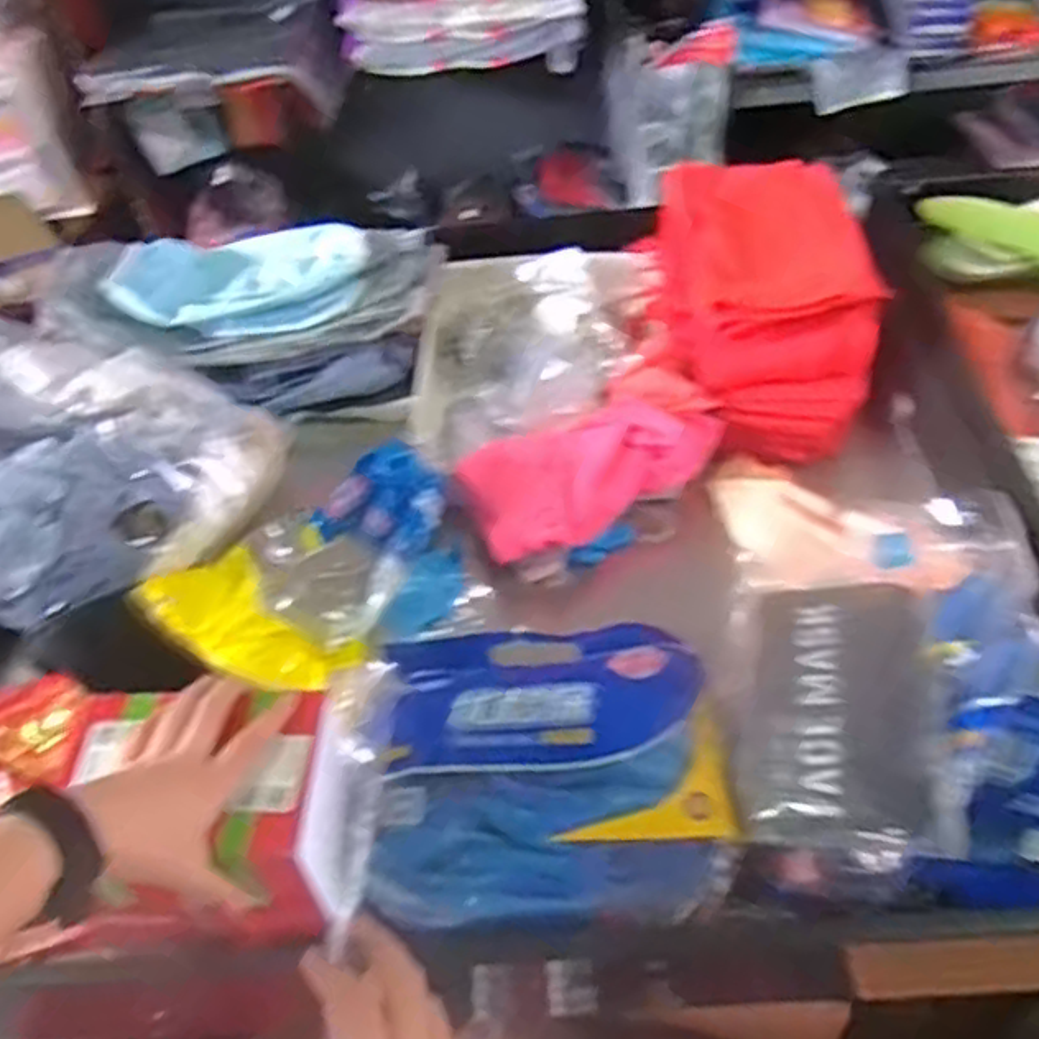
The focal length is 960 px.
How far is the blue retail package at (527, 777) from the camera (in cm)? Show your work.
Edges: (374, 806), (734, 806)
Physical size ~ 25.4 cm
Size in the image = 734 - 374 = 360 px
Depth = focal length * physical size / size in the image = 960 * 25.4 / 360 = 67.7 cm
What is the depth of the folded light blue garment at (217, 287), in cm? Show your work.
Edges: (97, 285), (370, 259)
Physical size ~ 31.2 cm
Size in the image = sqrt((370 - 97)**2 + (285 - 259)**2) = 274 px
Depth = focal length * physical size / size in the image = 960 * 31.2 / 274 = 109.3 cm
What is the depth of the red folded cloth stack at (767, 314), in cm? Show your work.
Edges: (769, 163), (769, 464)
Physical size ~ 31.1 cm
Size in the image = 464 - 163 = 301 px
Depth = focal length * physical size / size in the image = 960 * 31.1 / 301 = 99.2 cm
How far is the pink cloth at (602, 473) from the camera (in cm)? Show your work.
Edges: (470, 516), (721, 431)
Physical size ~ 25.0 cm
Size in the image = sqrt((721 - 470)**2 + (516 - 431)**2) = 265 px
Depth = focal length * physical size / size in the image = 960 * 25.0 / 265 = 90.6 cm
